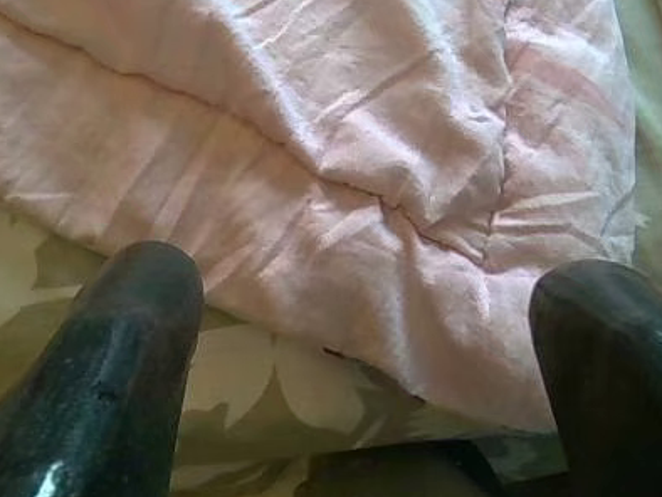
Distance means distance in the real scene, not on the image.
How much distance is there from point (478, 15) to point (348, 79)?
0.049 m

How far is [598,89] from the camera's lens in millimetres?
220

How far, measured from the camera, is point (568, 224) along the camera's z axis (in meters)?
0.204

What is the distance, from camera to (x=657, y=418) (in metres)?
0.068

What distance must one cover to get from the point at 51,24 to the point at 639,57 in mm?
204

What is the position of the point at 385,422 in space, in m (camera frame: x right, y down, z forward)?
(0.019, 0.062, 0.241)

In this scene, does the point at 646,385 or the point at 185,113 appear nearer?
the point at 646,385

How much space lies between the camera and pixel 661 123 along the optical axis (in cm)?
24.1

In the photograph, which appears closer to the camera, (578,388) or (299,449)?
(578,388)

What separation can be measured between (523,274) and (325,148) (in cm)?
7.0

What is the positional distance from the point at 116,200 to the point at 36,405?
0.154m

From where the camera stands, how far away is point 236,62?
0.202m

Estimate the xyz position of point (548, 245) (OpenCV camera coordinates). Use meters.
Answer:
(0.064, -0.001, 0.202)

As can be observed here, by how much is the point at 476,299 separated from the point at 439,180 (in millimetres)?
37

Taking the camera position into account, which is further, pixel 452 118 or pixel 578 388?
pixel 452 118

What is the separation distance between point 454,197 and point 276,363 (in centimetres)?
7.9

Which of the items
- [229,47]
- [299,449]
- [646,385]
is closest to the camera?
[646,385]

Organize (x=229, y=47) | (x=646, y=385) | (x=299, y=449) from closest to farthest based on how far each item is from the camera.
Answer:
(x=646, y=385) < (x=229, y=47) < (x=299, y=449)

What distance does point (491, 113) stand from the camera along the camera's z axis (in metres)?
0.211

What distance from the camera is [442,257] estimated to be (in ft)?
0.664

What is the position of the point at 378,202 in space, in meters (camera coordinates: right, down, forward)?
(0.014, -0.014, 0.205)

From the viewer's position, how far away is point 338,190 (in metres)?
0.205

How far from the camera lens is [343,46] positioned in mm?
215
